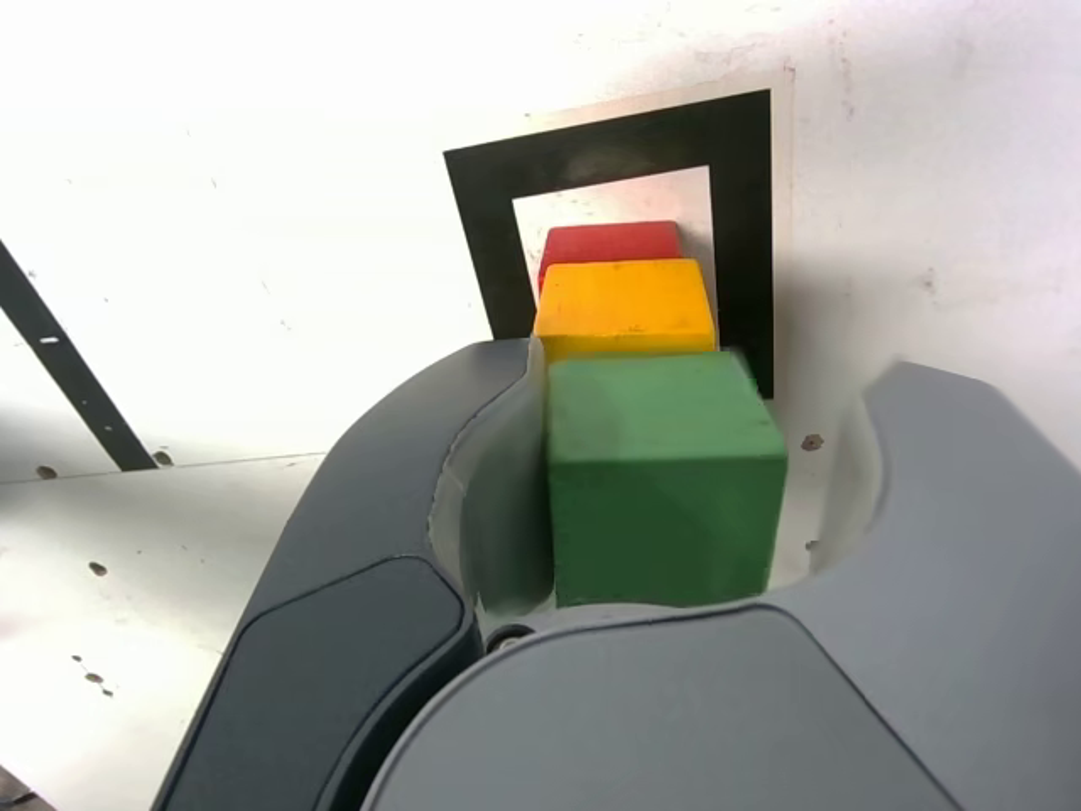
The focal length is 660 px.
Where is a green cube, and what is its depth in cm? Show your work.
Location: (666, 446)
Endpoints: (551, 487), (783, 474)
Apparent size = √((783 − 551)² + (487 − 474)²) = 232 px
Actual size ≈ 3.9 cm
Distance from the camera = focal length × actual size ÷ apparent size = 660 × 3.9 ÷ 232 = 11.1 cm
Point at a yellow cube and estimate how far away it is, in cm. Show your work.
Location: (602, 308)
Endpoints: (538, 313), (708, 303)
Apparent size = √((708 − 538)² + (313 − 303)²) = 170 px
Actual size ≈ 3.9 cm
Distance from the camera = focal length × actual size ÷ apparent size = 660 × 3.9 ÷ 170 = 15.1 cm
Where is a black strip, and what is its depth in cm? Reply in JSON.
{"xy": [122, 438], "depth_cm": 28.9}
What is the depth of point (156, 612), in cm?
36.2
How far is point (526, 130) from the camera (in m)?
0.198
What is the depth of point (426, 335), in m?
0.242
